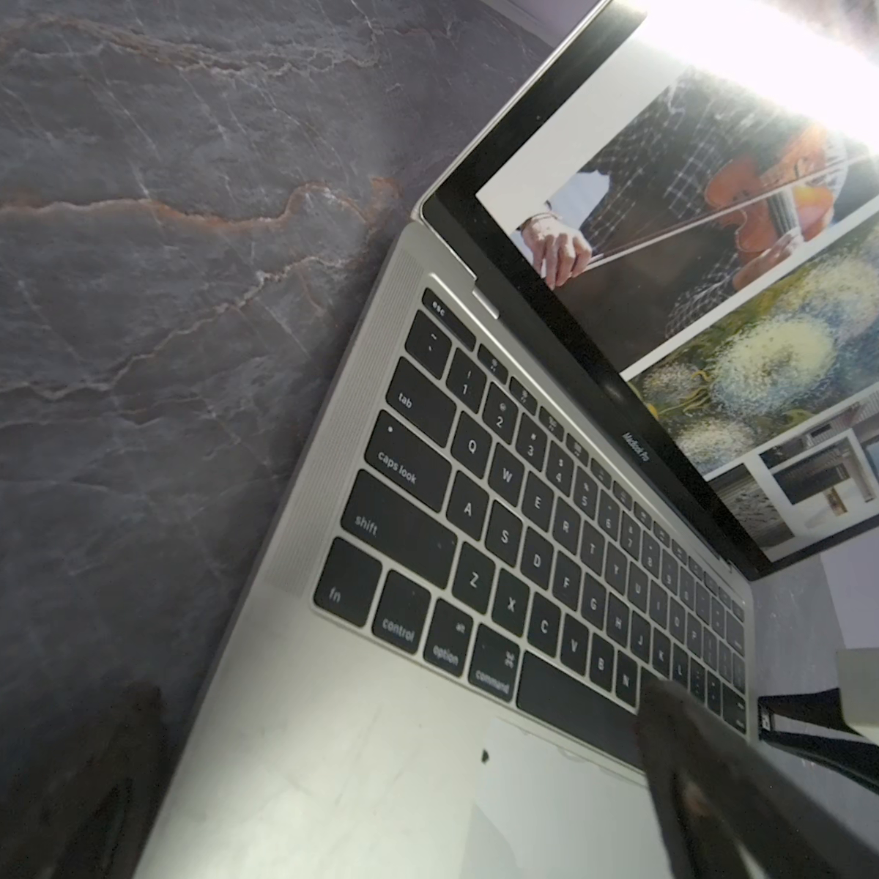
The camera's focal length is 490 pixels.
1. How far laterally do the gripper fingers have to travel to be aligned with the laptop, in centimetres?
Right by 4.2 centimeters.
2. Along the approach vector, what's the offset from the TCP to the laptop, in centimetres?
Around 6.9 centimeters.
